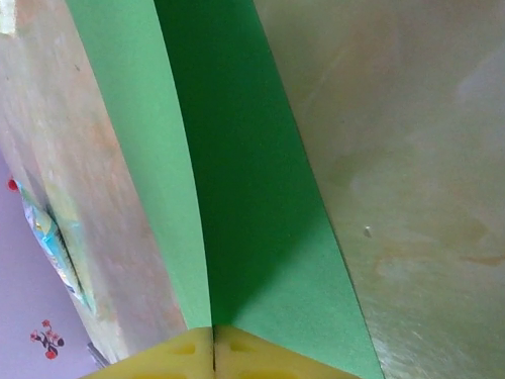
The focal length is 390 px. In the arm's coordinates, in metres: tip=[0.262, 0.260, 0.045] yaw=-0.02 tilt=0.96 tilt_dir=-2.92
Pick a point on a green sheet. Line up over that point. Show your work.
Green sheet: at (280, 285)
Where the gripper would land: (302, 284)
Error right in the picture ≈ -0.007 m
Error up in the picture ≈ -0.007 m
Picture right, in the arm's axes = (cos(yaw), sin(yaw)) = (cos(-0.02), sin(-0.02)) = (1.000, -0.020)
Picture up, in the arm's axes = (-sin(yaw), cos(yaw)) = (0.020, 1.000)
Move = error right × picture right + error up × picture up = -0.007 × (1.000, -0.020) + (-0.007) × (0.020, 1.000) = (-0.007, -0.007) m
Target = tip + move = (0.262, 0.260) + (-0.007, -0.007) = (0.255, 0.253) m
Length of the move = √((-0.007)² + (-0.007)²) = 0.010 m
Already lined up (within 0.02 m)? 0.010 < 0.02, so yes
